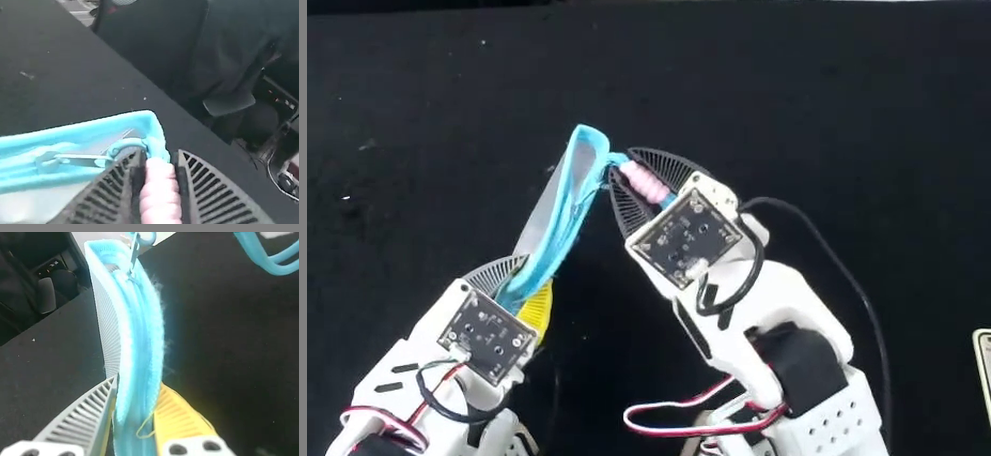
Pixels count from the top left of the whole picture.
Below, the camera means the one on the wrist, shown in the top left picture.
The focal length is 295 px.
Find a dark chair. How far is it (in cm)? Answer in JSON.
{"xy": [153, 19], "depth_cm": 67.1}
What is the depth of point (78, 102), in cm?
43.8
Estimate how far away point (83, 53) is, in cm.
52.9
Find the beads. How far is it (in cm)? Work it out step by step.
Position in the image: (159, 205)
Edge pixels: (140, 207), (180, 206)
Span in pixels = √((180 - 140)² + (207 - 206)²) = 40 px
Real span ≈ 1.5 cm
Depth = focal length · real span / span in pixels = 295 · 1.5 / 40 = 11.1 cm
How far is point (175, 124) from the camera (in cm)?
48.9
